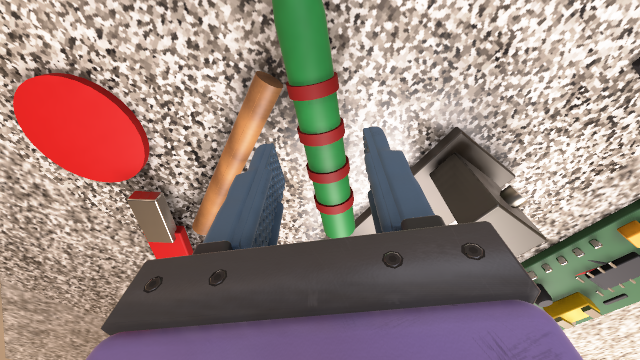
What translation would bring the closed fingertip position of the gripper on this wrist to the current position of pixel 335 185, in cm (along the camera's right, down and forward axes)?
(1.0, 1.8, 3.3)

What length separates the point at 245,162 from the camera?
9.02 inches

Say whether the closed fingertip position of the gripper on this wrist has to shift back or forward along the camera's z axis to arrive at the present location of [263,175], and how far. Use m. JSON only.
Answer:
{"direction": "back", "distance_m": 0.032}

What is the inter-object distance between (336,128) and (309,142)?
0.063ft

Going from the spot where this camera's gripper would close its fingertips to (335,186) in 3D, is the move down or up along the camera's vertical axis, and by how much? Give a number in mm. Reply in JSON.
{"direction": "down", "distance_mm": 19}

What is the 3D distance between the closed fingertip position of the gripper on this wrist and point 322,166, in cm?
2.4

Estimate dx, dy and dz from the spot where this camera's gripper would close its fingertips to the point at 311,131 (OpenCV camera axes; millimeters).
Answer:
(-6, -16, 9)

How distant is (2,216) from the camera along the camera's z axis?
29.2 cm

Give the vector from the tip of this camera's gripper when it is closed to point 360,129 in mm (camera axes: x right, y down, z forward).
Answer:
(35, -30, 72)

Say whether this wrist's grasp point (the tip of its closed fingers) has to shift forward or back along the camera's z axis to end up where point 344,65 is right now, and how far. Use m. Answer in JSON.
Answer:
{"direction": "forward", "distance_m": 0.042}

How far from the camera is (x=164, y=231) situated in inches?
10.33

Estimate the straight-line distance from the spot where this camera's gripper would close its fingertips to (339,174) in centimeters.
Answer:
3.1

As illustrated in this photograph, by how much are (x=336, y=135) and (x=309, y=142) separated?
0.018 m

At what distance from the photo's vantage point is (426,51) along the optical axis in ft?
0.618

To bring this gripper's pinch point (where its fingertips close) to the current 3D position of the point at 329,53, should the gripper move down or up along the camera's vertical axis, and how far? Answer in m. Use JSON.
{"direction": "up", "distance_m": 0.057}

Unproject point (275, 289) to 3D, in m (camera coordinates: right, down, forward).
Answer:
(-0.010, 0.025, 0.059)

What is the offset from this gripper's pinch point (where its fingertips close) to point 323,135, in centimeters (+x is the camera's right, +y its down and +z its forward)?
(0.1, -1.4, 0.8)

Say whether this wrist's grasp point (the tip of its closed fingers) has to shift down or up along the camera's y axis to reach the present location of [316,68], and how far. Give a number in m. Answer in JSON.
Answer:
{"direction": "up", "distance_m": 0.047}

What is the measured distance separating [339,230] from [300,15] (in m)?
0.151

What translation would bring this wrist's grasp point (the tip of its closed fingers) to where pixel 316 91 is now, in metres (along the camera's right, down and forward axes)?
(-0.003, -0.036, -0.008)
